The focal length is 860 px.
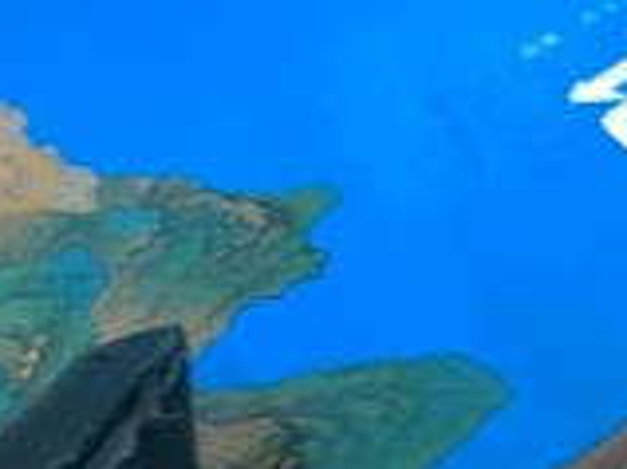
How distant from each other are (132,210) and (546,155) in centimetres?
6.0

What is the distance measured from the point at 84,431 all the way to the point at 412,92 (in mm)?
79

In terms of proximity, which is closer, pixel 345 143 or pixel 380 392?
pixel 380 392

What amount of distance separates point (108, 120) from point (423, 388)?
0.07 m

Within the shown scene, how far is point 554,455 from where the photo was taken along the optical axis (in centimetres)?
9.5

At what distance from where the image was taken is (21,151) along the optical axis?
0.14 m

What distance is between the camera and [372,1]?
0.14 meters

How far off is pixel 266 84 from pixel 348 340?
4.8 cm

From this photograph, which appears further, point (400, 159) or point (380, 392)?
point (400, 159)

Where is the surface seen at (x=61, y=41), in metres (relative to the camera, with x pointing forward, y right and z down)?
(0.151, -0.041, -0.031)

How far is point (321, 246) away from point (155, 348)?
1.53 inches

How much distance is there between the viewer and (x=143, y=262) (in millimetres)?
124

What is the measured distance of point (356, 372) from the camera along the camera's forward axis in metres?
0.11

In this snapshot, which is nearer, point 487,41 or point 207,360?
point 207,360

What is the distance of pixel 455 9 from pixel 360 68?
0.02m

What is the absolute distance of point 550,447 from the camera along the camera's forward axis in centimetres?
9.5

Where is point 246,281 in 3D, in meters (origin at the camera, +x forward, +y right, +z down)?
(0.118, -0.009, 0.007)

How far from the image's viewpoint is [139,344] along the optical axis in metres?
0.09

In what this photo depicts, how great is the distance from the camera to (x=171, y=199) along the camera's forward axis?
0.13 m

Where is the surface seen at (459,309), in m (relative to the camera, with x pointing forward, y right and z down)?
(0.108, 0.019, 0.010)

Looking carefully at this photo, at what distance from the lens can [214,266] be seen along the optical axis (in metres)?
0.12
